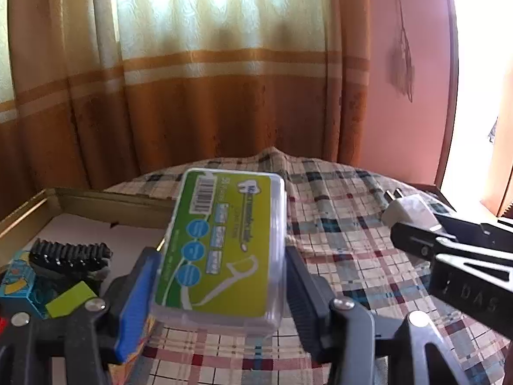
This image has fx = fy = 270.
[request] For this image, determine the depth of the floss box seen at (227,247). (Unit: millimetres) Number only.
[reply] 107
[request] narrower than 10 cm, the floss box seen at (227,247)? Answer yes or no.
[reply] yes
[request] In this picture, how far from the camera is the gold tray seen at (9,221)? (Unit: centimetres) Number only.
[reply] 23.0
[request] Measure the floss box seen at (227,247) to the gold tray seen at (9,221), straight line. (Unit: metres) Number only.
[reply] 0.269
